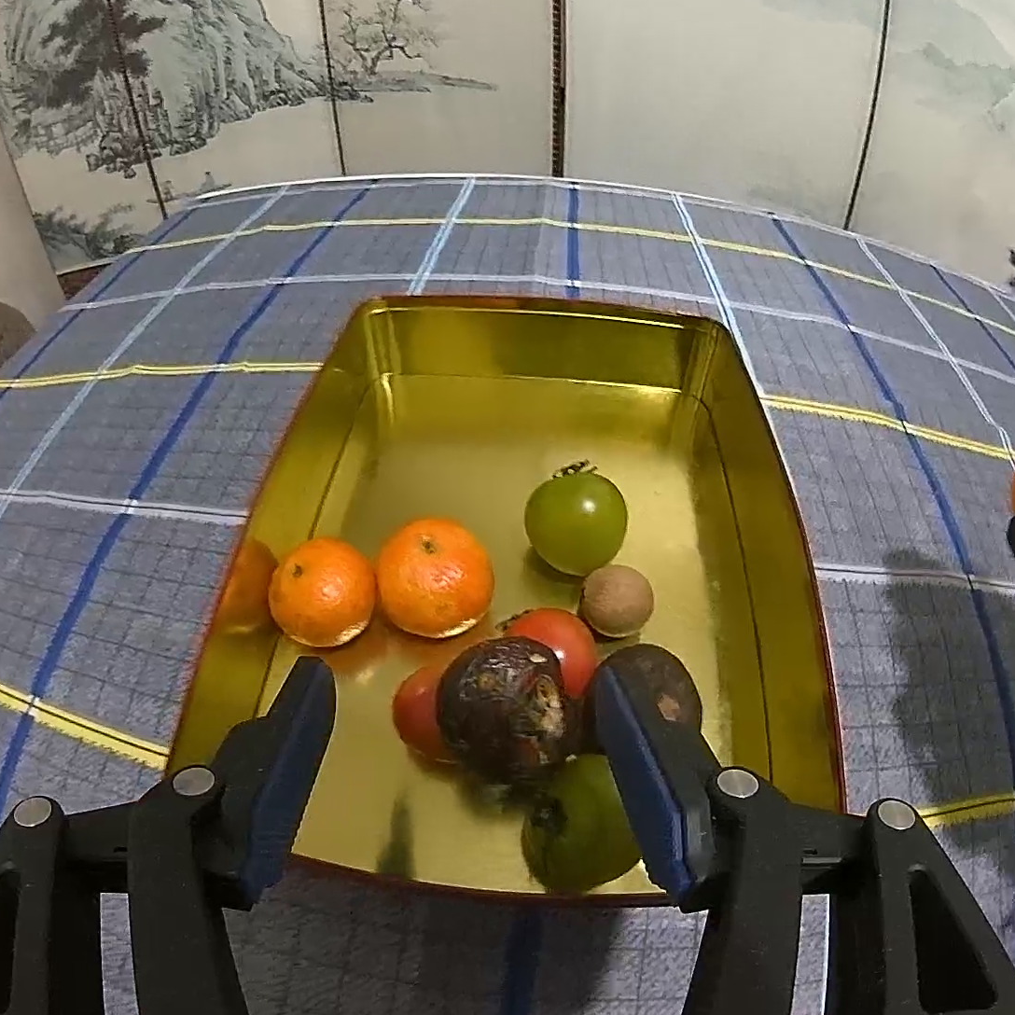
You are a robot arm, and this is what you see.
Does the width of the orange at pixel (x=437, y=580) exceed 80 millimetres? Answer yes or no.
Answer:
No.
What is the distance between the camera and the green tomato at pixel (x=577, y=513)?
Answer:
Around 192 millimetres.
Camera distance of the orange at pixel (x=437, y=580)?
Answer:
Roughly 180 millimetres from the viewpoint.
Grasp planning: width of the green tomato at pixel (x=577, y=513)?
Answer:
Roughly 36 millimetres.
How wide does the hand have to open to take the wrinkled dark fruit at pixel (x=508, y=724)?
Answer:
It's about 33 millimetres across.
